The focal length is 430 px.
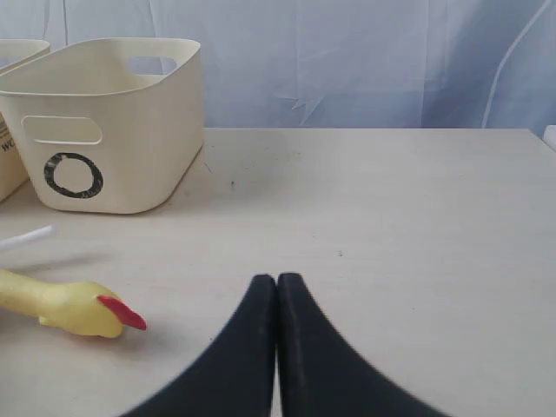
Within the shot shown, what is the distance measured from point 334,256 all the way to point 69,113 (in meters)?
0.281

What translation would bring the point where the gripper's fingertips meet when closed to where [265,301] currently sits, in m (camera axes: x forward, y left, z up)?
(-0.022, 0.002, 0.006)

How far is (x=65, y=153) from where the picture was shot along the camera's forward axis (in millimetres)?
422

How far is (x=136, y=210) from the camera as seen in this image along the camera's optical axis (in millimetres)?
468

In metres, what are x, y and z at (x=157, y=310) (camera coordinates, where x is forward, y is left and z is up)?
(0.355, 0.098, -0.099)

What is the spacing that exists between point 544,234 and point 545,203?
65 millimetres

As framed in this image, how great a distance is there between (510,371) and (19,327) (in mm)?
370

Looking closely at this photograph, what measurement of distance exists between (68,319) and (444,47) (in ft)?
2.267

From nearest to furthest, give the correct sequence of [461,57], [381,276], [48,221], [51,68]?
1. [381,276]
2. [48,221]
3. [51,68]
4. [461,57]

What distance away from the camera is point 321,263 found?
0.405m

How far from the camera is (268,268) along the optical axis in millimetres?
400

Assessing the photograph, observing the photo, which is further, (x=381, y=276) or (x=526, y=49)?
(x=526, y=49)

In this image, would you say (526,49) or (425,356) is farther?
(526,49)

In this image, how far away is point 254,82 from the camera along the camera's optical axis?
795 millimetres

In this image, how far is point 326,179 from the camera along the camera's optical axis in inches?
21.40

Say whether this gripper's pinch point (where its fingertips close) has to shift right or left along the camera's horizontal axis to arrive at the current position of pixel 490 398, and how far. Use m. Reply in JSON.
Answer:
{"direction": "right", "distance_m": 0.143}

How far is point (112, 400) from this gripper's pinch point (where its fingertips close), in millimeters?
228

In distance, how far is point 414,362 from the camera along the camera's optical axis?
0.313m

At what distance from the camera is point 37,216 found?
18.56 inches

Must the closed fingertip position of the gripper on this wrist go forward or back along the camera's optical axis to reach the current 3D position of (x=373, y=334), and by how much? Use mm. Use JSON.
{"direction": "forward", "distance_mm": 215}

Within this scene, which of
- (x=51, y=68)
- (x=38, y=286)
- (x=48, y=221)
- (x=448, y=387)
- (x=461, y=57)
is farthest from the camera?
(x=461, y=57)

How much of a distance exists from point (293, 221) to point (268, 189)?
0.072 m

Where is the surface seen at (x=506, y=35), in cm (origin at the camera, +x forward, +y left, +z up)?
(71.2, -37.9, 25.6)

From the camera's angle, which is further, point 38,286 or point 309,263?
point 309,263

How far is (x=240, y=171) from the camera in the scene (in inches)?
22.10

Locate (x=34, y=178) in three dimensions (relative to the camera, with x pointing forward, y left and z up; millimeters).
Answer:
(444, 249, 12)

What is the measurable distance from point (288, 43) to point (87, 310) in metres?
0.583
